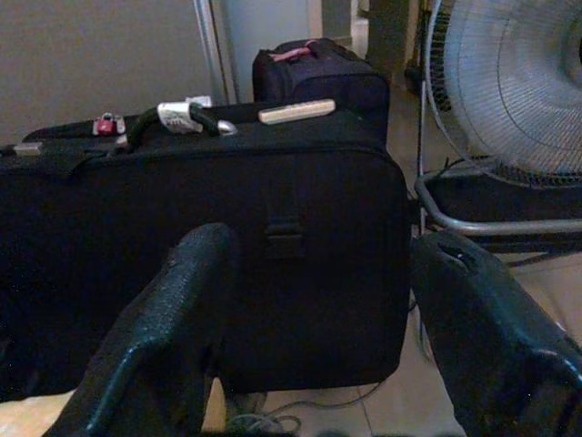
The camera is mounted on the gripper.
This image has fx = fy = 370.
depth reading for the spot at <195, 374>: 69 mm
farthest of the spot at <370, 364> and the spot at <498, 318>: The spot at <370, 364>
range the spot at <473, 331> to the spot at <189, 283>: 55 mm
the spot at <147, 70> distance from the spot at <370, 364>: 762 mm
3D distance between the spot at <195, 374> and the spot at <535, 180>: 750 mm
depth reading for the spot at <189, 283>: 70 mm
